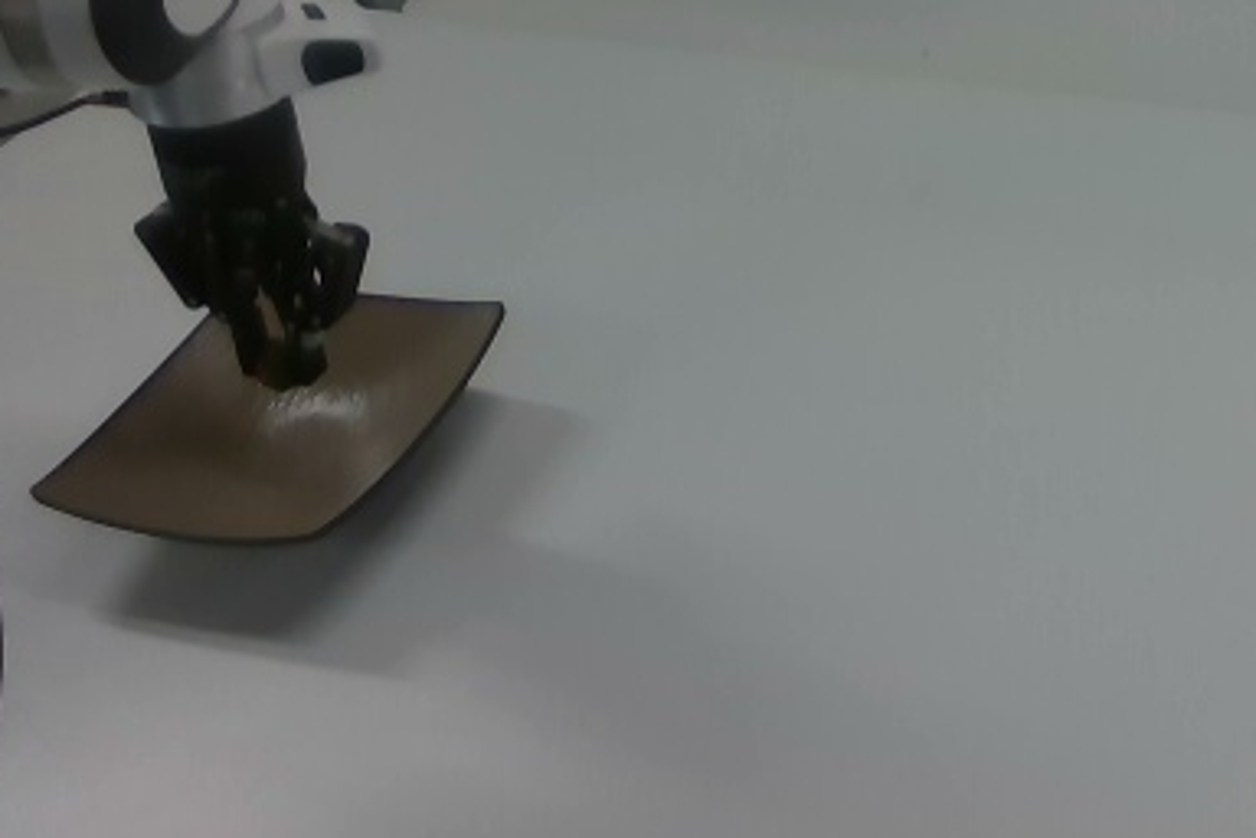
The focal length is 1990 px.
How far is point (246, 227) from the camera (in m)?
1.088
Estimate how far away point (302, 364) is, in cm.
112.9
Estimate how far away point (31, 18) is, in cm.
89.2
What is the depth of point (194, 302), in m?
1.129
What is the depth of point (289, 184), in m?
1.072
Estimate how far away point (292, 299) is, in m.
1.105
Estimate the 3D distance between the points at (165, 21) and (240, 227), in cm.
20.7
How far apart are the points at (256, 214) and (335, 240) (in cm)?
4.5
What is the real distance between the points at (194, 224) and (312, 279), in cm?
7.1
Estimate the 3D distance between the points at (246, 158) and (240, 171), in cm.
0.8
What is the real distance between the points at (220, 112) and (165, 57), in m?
0.104
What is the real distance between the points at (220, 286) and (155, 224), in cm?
5.1
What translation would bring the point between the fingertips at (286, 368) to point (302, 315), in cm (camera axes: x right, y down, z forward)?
2.1, -3.3, -4.0
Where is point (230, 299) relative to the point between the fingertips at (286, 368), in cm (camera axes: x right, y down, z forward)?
-2.2, -4.2, -3.2
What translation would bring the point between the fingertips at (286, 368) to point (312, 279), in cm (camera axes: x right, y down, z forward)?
2.4, -5.3, -3.1
